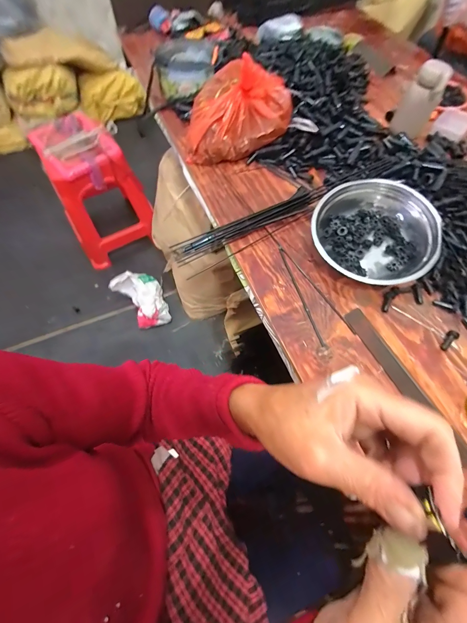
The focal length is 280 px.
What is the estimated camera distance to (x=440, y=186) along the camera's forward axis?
626 millimetres

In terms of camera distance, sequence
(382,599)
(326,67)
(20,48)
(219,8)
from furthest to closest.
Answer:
(20,48)
(219,8)
(326,67)
(382,599)

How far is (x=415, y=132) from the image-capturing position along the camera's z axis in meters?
0.74

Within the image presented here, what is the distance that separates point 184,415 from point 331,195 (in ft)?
1.60

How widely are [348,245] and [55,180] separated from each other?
1094 millimetres

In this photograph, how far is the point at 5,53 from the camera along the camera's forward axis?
5.108 feet

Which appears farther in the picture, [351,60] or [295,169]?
[351,60]

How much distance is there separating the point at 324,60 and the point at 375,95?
0.20 m

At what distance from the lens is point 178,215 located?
102.8 cm

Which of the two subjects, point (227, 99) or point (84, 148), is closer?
point (227, 99)

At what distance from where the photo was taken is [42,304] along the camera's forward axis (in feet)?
4.38

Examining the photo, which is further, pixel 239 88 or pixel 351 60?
pixel 351 60

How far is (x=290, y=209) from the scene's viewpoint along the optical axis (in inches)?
23.94

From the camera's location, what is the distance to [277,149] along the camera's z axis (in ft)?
2.21

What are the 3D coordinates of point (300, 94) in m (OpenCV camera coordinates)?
(0.182, -0.591, 0.775)

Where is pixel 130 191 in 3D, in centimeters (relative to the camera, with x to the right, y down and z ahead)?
(-44.8, -52.5, 124.0)

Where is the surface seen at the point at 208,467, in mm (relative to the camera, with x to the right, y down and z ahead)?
(-43, 266, 486)

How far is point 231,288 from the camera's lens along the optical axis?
1.13 metres

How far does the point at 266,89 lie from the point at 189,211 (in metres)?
0.43

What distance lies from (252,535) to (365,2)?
6.856 feet

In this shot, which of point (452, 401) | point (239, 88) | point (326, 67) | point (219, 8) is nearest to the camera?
point (452, 401)

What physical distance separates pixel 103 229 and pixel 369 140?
159.2cm

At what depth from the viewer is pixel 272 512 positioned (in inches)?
32.48
